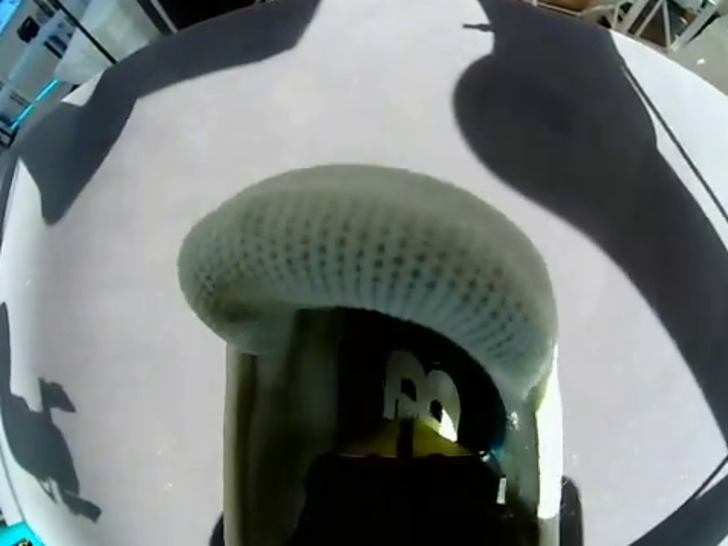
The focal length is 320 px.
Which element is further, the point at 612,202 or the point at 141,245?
the point at 141,245

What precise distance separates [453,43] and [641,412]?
25.2 cm

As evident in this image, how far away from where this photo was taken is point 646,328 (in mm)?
123

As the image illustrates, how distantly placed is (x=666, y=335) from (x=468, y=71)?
7.70 inches

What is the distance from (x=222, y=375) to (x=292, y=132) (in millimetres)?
133

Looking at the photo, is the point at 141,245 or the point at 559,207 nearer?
the point at 559,207

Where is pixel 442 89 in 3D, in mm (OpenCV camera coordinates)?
(42, -107, 161)

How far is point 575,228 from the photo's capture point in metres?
0.14

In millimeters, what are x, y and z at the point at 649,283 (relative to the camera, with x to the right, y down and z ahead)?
(155, 2, 126)

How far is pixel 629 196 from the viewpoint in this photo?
137mm

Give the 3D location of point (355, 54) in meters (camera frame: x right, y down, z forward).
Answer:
(-0.010, -0.140, 0.174)

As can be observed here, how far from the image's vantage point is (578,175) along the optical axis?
0.468ft

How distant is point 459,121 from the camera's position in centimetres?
15.6

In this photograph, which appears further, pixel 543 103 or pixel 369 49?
pixel 369 49

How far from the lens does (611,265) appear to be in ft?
0.43

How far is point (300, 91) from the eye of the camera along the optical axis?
6.78 inches

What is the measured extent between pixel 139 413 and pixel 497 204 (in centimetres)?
23.6

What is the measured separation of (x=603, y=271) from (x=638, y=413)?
0.08m

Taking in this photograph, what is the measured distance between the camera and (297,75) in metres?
0.17

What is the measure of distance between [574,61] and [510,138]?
10.5cm

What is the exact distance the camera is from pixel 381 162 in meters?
0.16
